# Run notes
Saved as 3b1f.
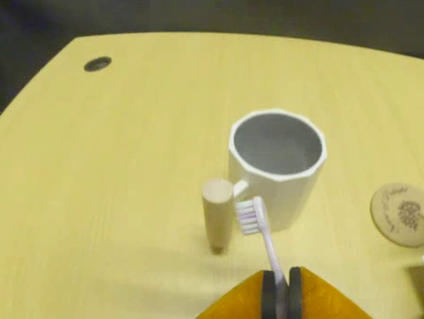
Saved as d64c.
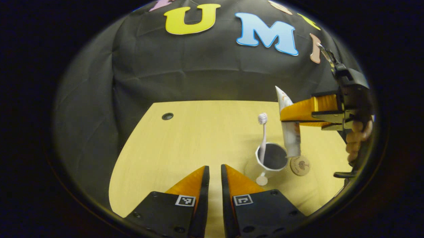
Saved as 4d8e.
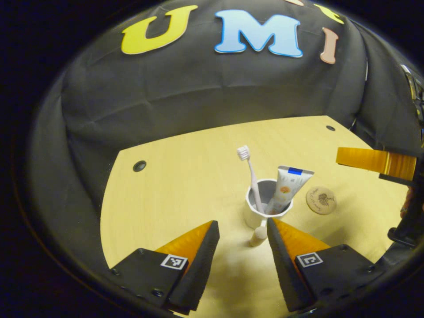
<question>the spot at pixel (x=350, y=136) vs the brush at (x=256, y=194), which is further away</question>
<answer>the spot at pixel (x=350, y=136)</answer>
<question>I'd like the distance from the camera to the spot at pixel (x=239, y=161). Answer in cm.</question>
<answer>~42.9 cm</answer>
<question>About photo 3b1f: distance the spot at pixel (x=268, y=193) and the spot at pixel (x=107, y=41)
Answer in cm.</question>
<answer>~59.6 cm</answer>
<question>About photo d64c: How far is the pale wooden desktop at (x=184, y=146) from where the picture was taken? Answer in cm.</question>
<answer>~33.2 cm</answer>
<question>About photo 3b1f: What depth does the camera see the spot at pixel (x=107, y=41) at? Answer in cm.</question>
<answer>~60.3 cm</answer>
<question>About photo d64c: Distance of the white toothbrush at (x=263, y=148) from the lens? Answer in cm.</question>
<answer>~20.2 cm</answer>
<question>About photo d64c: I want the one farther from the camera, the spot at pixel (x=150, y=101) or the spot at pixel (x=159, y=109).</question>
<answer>the spot at pixel (x=150, y=101)</answer>
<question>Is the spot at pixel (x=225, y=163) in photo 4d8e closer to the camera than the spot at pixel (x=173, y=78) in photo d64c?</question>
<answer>yes</answer>
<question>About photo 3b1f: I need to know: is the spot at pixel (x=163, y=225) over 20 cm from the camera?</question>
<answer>yes</answer>
